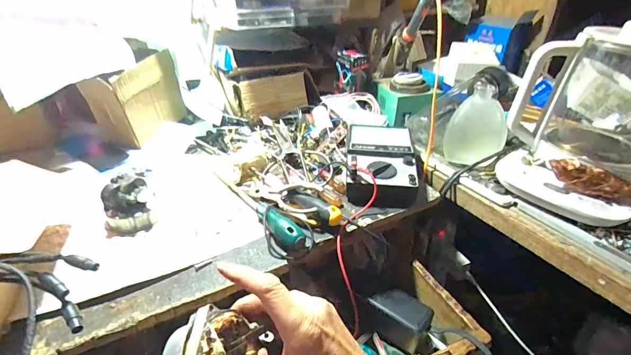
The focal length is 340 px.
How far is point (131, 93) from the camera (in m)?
0.609
